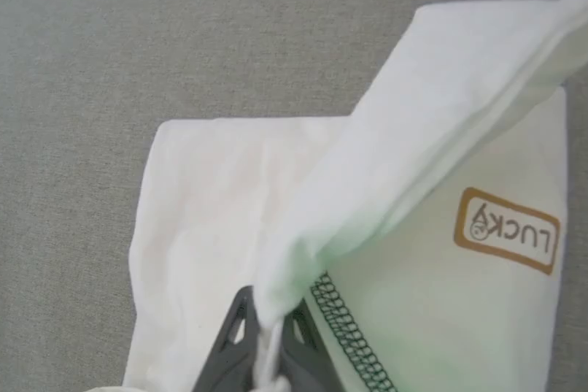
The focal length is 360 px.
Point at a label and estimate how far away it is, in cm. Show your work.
Location: (509, 231)
Opposite edges: (499, 256), (516, 204)
Span in pixels = √((516 - 499)² + (256 - 204)²) = 55 px
Physical span ≈ 2.1 cm
Depth = focal length × physical span / span in pixels = 360 × 2.1 / 55 = 13.7 cm
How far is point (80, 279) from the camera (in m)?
0.217
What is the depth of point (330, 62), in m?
0.201
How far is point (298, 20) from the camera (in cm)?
21.8
